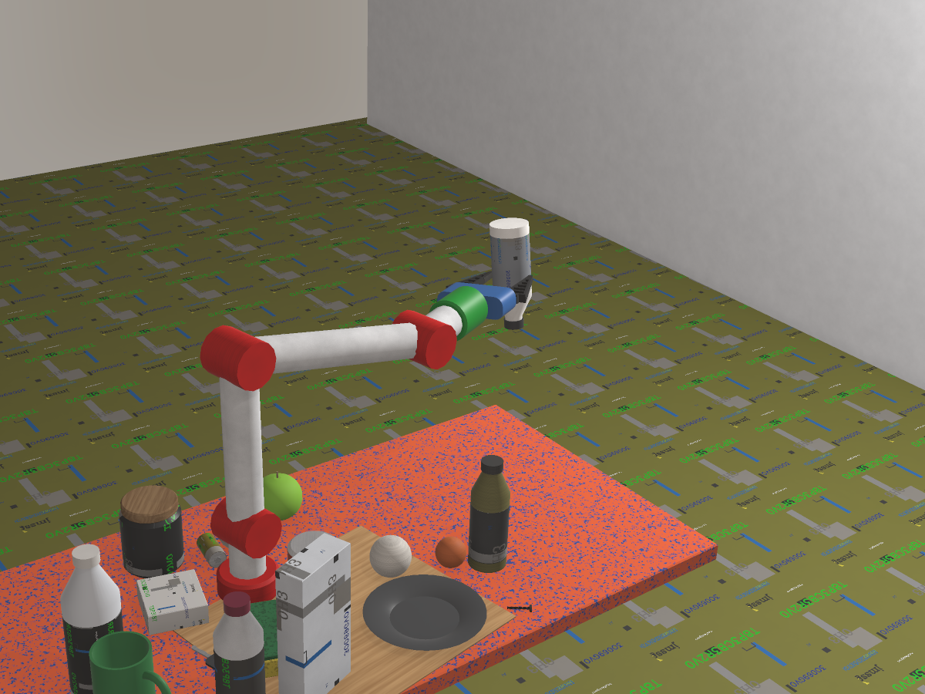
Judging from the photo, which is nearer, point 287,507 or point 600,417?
point 287,507

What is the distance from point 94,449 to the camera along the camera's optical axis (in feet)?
12.729

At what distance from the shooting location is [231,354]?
159.4 centimetres

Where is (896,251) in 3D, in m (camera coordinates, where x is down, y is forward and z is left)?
(-0.310, 4.381, -1.412)

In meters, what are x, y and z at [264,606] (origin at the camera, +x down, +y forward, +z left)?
(0.327, 1.696, 0.249)

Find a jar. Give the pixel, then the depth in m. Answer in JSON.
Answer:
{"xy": [151, 531], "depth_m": 1.759}

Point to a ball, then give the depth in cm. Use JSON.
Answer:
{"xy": [450, 552], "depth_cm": 181.7}

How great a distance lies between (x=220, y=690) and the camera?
153.9cm

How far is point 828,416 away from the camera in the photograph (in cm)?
422.8

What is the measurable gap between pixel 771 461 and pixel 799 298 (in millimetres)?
997

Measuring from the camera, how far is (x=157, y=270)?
5.087 meters

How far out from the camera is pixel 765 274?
15.995ft

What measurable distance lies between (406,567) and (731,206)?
3409 mm

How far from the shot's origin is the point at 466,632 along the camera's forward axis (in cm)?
169.7

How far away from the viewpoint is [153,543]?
5.800ft

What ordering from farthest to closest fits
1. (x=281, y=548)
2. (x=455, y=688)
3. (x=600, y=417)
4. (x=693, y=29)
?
1. (x=693, y=29)
2. (x=600, y=417)
3. (x=455, y=688)
4. (x=281, y=548)

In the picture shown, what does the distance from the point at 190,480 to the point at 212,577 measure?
6.536ft

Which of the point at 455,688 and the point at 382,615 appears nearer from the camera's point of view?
the point at 382,615

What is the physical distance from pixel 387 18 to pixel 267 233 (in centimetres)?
160.8
